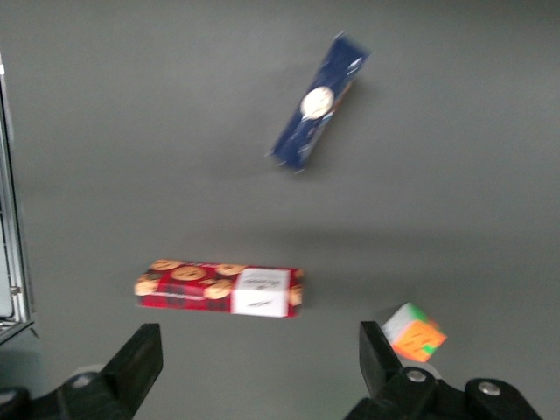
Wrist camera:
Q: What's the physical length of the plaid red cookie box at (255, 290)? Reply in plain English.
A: It's about 23.7 centimeters long.
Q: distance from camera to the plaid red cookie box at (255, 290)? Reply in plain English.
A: I'd estimate 48.3 centimeters.
